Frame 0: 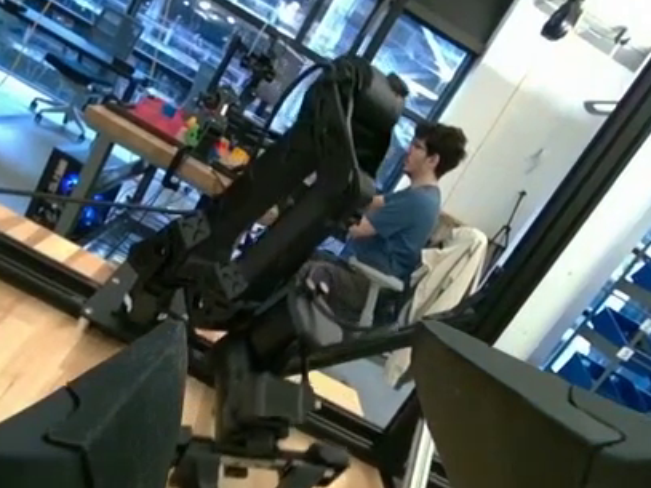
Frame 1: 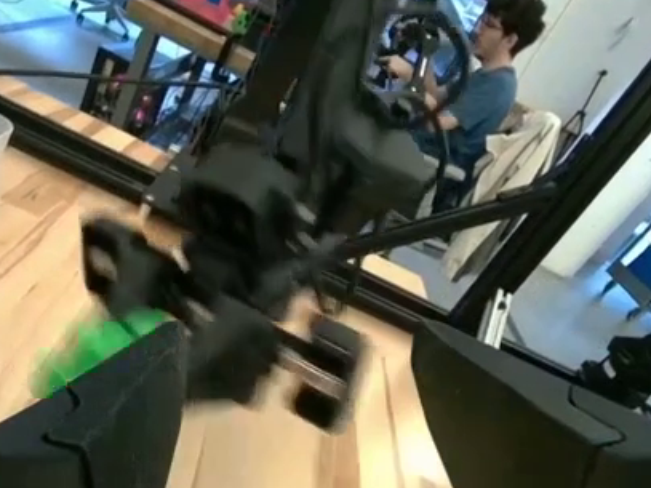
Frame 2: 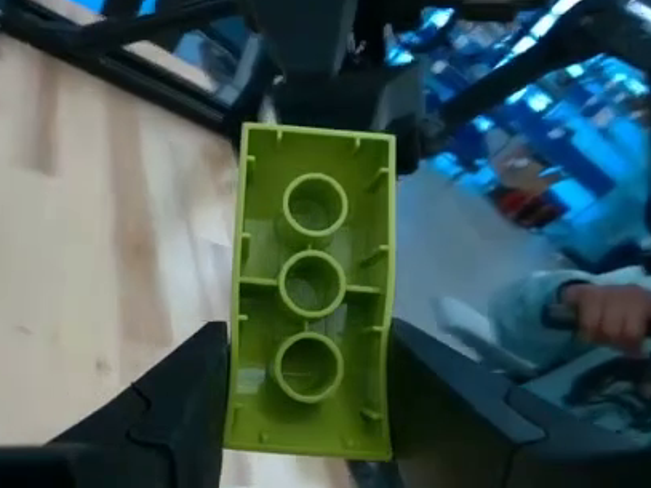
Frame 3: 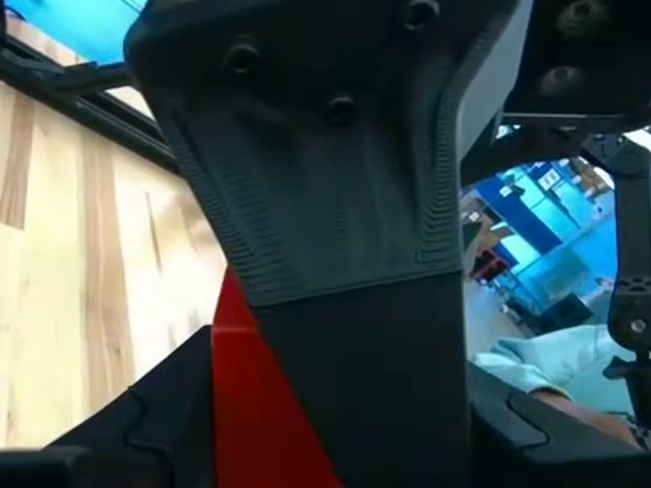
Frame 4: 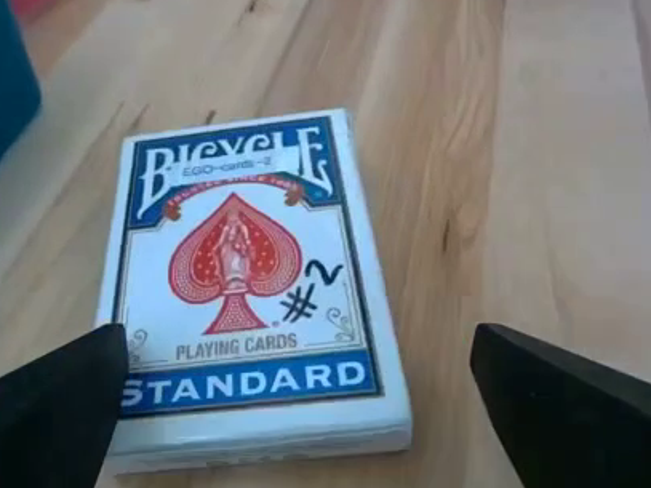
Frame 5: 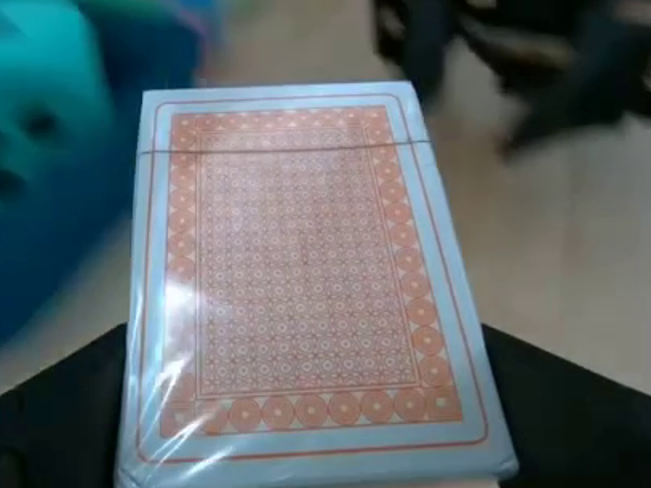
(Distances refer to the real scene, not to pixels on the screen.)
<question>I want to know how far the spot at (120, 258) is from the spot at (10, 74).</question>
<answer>~0.09 m.</answer>
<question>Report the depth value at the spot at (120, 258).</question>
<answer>~0.23 m.</answer>
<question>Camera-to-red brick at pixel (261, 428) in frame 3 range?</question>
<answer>~0.08 m.</answer>
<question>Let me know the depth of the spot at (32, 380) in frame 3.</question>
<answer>~0.30 m.</answer>
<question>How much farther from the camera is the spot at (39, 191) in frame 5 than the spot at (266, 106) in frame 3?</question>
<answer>0.10 m.</answer>
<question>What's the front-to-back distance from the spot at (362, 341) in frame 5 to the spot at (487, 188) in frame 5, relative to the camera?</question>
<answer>~0.21 m.</answer>
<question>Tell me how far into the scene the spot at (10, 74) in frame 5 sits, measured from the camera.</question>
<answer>~0.19 m.</answer>
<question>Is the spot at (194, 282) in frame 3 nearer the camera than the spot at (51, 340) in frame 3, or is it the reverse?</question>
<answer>The spot at (51, 340) in frame 3.</answer>
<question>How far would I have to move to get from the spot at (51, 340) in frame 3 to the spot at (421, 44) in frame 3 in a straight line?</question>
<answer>~0.34 m.</answer>
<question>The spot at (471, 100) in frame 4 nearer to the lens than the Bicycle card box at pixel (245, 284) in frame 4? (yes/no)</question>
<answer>No.</answer>
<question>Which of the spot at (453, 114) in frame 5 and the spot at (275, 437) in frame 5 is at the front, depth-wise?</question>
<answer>The spot at (275, 437) in frame 5.</answer>
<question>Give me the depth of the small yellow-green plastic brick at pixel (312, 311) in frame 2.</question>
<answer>~0.10 m.</answer>
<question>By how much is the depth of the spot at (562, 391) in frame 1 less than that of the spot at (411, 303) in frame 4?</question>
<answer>0.06 m.</answer>
